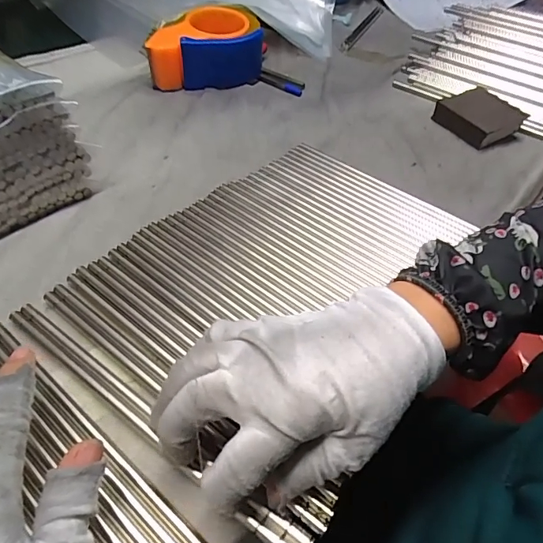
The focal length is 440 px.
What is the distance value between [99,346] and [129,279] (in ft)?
0.19

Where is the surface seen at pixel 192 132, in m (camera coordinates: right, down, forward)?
(-0.084, -0.146, 0.462)

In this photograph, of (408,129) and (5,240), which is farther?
(408,129)

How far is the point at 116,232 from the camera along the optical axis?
362mm

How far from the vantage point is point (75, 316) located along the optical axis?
29.8 cm

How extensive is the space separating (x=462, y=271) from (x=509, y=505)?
115 millimetres

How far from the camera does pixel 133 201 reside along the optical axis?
15.46 inches

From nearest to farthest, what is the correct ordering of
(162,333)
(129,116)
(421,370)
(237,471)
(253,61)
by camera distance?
(237,471)
(421,370)
(162,333)
(129,116)
(253,61)

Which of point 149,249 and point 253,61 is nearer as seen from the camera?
point 149,249

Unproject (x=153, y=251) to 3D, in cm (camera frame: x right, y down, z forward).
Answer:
(-9.2, -1.6, 34.4)

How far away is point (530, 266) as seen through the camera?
24.2 centimetres

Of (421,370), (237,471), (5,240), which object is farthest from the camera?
(5,240)

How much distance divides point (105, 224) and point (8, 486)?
0.736ft

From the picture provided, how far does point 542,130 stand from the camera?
51.4 centimetres

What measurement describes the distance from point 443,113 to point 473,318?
0.36m

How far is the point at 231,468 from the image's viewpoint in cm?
19.5

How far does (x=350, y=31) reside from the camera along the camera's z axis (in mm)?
739

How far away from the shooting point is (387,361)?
21.4cm

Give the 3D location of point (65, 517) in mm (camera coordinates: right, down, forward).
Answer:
(-84, 101, 183)

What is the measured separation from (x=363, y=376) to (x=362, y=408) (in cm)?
1.5

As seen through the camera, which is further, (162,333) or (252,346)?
(162,333)

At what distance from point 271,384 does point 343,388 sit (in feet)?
0.11

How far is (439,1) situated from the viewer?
0.79m
